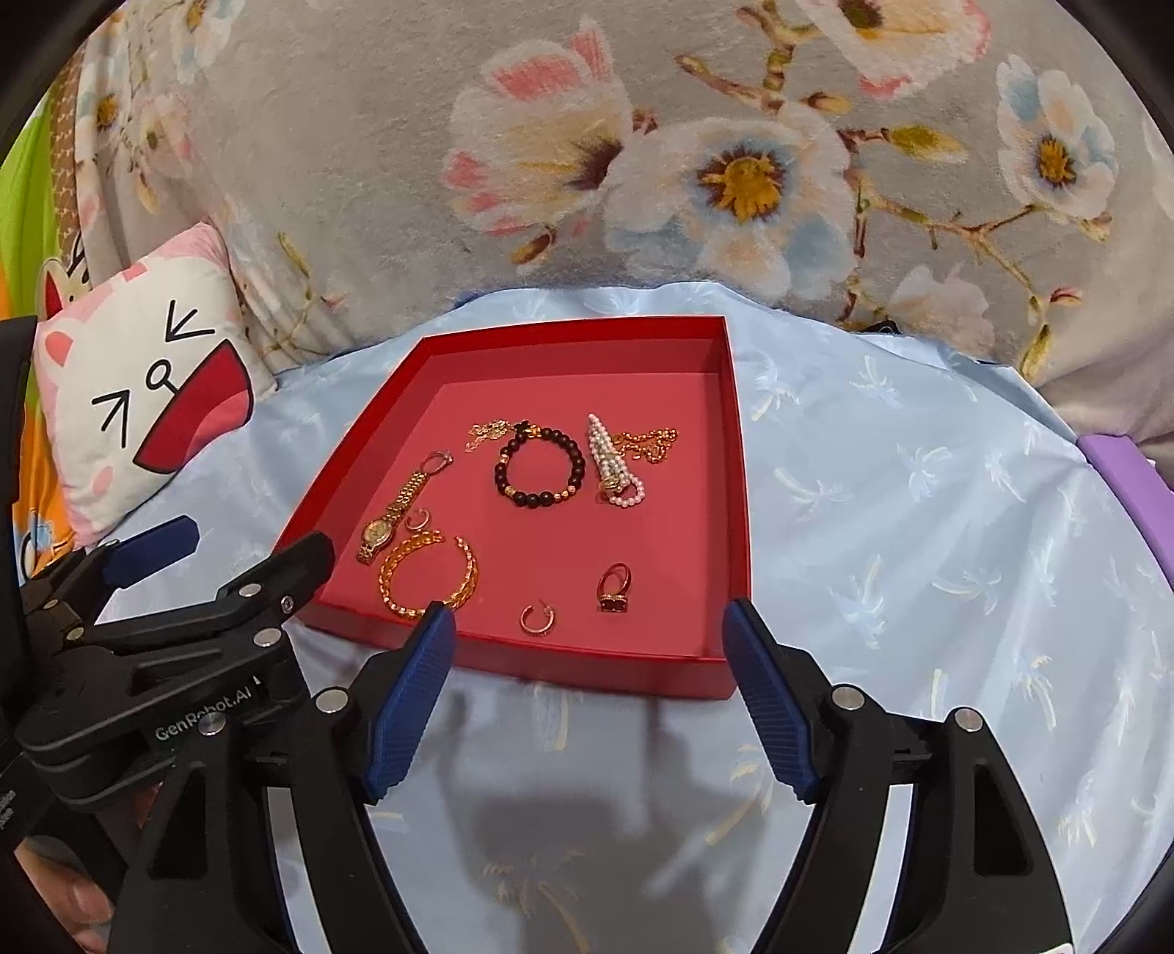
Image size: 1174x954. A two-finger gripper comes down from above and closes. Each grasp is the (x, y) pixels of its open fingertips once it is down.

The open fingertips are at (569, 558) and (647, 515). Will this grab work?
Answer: No

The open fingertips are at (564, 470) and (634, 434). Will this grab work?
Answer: Yes

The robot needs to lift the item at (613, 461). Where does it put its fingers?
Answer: [[583, 473], [627, 449]]

